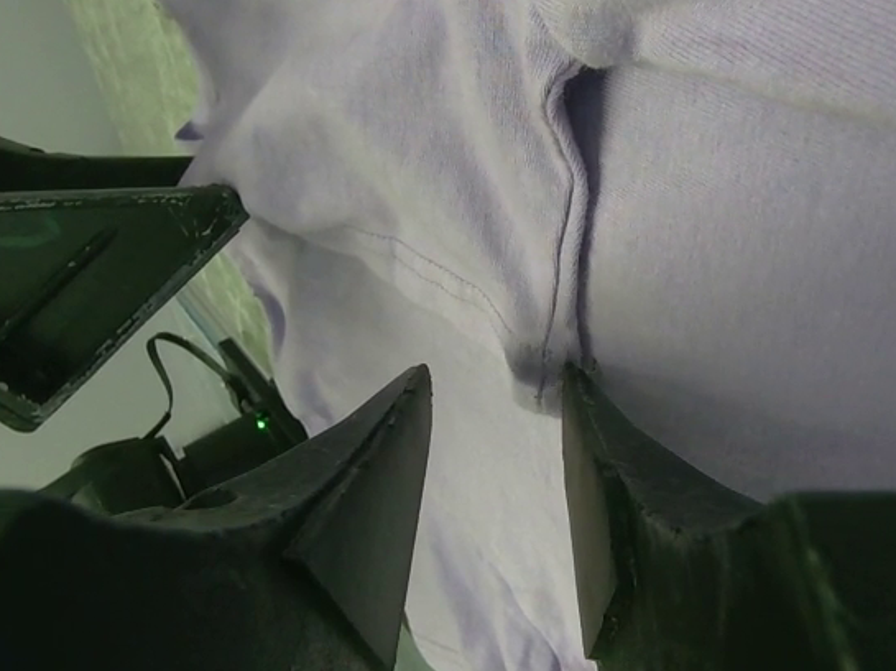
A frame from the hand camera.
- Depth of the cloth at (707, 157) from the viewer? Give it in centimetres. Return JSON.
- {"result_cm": 10}
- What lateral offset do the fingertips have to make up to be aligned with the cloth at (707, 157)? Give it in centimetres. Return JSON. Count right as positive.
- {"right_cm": 3}
